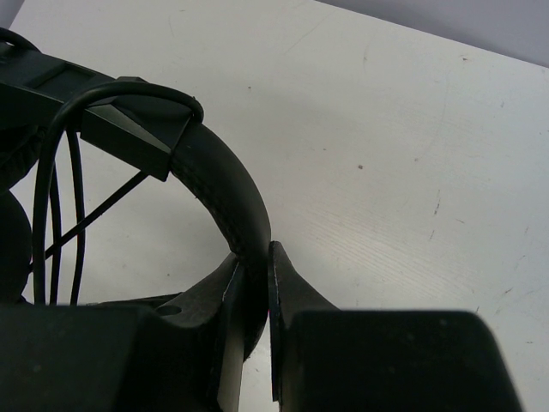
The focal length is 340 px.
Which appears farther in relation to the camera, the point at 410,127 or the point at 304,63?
the point at 304,63

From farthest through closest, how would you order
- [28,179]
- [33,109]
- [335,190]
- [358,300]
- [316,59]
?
[28,179] > [316,59] > [335,190] > [358,300] > [33,109]

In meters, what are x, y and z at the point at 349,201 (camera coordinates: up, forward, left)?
(0.013, 0.457, -0.102)

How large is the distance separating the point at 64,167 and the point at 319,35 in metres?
0.464

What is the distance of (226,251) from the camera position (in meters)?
0.480

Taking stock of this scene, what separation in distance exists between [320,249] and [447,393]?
429 millimetres

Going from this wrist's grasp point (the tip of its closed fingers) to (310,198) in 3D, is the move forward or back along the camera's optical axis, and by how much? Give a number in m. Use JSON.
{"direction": "forward", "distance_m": 0.319}

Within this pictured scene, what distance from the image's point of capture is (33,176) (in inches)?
22.25

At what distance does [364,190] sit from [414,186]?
64mm

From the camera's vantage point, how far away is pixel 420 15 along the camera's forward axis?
46.4 cm

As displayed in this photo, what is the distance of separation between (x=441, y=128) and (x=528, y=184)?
0.127 m

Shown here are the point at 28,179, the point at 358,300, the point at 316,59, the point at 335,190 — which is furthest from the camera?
the point at 28,179

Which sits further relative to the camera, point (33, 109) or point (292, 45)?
point (292, 45)

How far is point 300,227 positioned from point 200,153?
0.375 meters

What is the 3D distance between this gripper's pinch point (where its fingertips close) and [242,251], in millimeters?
41

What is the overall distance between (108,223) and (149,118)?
1.604 ft

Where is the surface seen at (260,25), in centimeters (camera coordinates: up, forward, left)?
(29.4, 52.8, 2.3)

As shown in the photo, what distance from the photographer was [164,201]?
0.511 meters

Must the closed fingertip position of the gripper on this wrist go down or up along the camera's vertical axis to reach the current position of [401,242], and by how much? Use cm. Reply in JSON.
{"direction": "down", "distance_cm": 2.4}

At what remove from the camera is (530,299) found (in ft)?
1.300

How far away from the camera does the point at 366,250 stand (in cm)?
44.3

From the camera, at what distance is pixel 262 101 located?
506 millimetres

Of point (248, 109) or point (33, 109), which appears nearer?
point (33, 109)

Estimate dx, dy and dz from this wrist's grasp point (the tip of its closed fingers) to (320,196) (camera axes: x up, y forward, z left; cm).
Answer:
(3.7, 31.7, -6.9)

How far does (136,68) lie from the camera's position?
562 millimetres

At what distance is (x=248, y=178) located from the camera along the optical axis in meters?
0.112

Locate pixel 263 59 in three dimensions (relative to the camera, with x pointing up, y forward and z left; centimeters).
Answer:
(23.4, 51.7, 1.7)
